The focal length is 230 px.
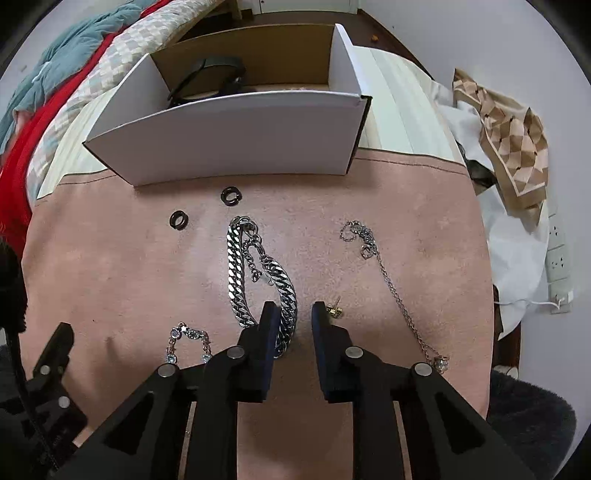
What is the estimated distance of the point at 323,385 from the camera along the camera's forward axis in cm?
7.1

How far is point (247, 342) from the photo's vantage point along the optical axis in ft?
0.283

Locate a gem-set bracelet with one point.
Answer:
(188, 341)

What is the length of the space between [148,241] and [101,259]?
5.8 cm

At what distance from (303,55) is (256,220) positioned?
6.27 inches

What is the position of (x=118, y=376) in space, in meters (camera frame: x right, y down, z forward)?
(-0.138, 0.099, 0.117)

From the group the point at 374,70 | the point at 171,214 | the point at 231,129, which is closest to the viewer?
the point at 231,129

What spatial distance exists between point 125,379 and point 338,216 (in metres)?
0.201

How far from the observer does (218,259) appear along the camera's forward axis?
0.140 meters

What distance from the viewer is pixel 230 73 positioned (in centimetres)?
14.4

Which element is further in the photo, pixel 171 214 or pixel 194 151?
pixel 171 214

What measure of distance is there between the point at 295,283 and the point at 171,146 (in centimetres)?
11.5

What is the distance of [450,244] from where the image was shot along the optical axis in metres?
0.138

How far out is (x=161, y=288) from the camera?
0.135 metres

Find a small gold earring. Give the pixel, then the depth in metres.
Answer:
(334, 310), 0.130 metres

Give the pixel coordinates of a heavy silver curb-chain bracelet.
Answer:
[236,273]

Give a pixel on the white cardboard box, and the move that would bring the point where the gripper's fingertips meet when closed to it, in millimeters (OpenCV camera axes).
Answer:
(229,136), offset (-37, -101, -16)

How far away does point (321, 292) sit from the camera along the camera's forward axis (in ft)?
0.436

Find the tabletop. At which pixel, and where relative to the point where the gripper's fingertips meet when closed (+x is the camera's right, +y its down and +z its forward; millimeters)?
(424,206), offset (95, -69, 16)

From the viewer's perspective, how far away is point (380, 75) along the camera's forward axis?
0.620 feet

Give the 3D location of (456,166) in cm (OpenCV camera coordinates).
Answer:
(14.5, -7.5, 15.5)

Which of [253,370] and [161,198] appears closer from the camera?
[253,370]

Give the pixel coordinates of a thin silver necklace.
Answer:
[391, 280]
